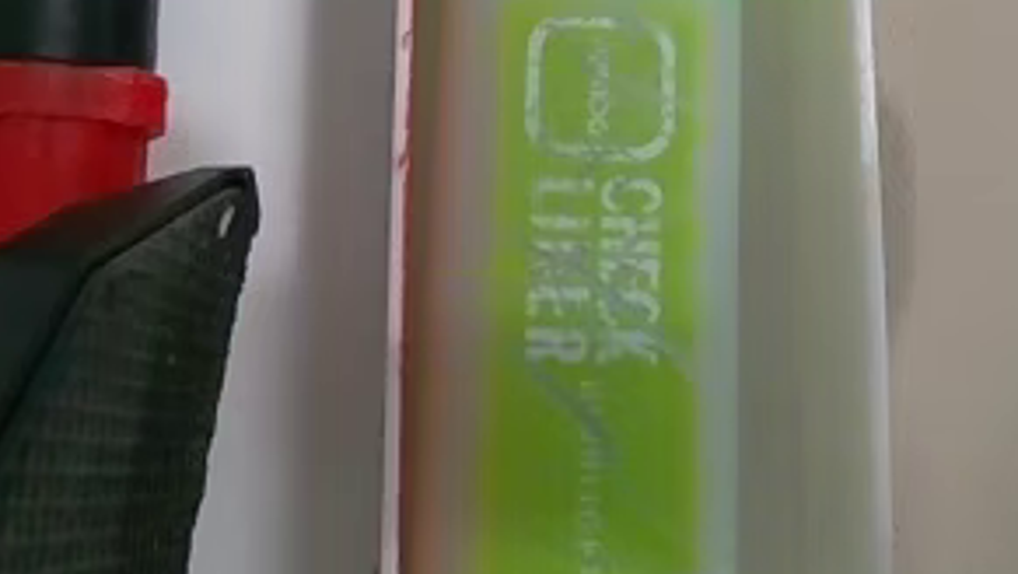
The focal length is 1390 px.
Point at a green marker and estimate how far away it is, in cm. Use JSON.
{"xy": [571, 512], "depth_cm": 11.1}
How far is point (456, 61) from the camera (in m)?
0.117
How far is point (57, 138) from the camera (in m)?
0.104
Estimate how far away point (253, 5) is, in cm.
12.5
